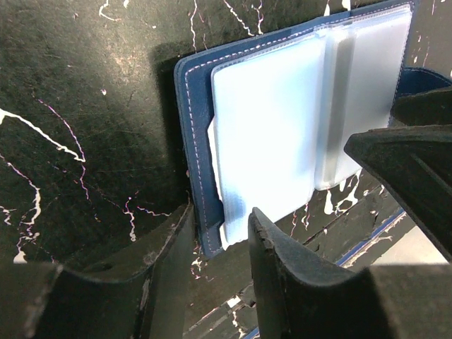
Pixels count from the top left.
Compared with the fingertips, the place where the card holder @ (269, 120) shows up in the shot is higher.
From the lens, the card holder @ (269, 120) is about 14 centimetres away.
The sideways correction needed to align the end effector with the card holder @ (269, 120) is 2 centimetres right.
